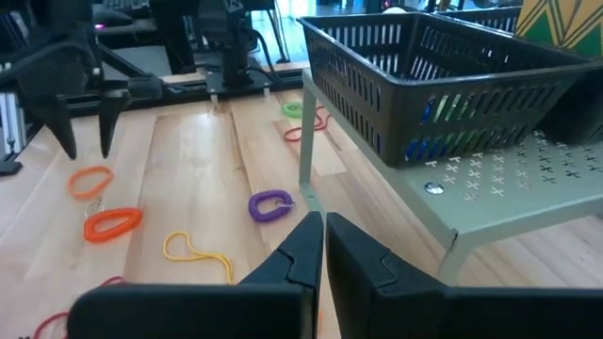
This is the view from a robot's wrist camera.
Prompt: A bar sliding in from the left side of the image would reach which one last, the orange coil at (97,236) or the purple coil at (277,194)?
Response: the purple coil

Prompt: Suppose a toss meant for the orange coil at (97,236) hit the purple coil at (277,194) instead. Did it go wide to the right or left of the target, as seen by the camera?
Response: right

